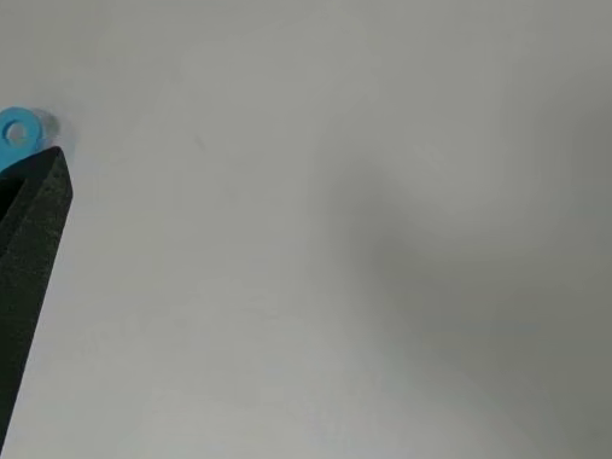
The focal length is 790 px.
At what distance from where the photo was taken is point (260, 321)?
11.09 inches

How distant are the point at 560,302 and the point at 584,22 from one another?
10.4cm

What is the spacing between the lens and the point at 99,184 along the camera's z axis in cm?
30.0

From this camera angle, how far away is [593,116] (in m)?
0.28

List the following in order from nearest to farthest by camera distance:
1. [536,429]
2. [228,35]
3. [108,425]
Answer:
[536,429], [108,425], [228,35]

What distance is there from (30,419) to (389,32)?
7.65 inches

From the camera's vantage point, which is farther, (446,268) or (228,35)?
(228,35)

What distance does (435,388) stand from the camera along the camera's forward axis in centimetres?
26.9

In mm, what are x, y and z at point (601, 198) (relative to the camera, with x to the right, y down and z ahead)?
(103, -11, 273)

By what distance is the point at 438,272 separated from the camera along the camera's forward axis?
0.28 metres

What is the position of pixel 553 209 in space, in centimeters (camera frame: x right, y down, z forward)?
(8.7, -0.7, 27.5)

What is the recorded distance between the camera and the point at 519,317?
0.27m

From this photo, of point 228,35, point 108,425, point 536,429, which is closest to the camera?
point 536,429

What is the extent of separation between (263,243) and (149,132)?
0.06 metres

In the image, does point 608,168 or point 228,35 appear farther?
point 228,35

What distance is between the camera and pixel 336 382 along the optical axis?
0.27m

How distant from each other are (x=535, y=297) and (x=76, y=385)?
16.6 centimetres

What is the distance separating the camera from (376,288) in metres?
0.28

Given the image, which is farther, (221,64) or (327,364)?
(221,64)

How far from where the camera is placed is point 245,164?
0.29 metres

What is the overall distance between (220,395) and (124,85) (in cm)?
12.4

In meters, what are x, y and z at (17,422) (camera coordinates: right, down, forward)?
(-0.104, 0.070, 0.288)

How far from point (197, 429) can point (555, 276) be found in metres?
0.14
